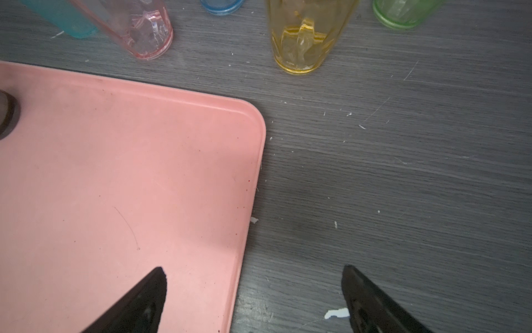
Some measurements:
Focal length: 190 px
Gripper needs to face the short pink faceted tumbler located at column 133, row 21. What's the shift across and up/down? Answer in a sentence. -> The horizontal and vertical correction to target the short pink faceted tumbler located at column 133, row 21 is 11.7 cm left and 12.6 cm up.
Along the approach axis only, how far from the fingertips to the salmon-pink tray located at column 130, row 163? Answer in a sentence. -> For the fingertips to be even with the salmon-pink tray located at column 130, row 163, the arm must advance 12.2 cm.
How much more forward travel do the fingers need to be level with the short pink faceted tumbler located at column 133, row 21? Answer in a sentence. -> To be level with the short pink faceted tumbler located at column 133, row 21, the gripper must still advance 16.3 cm.
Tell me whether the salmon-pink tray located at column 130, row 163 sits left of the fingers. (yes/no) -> Yes
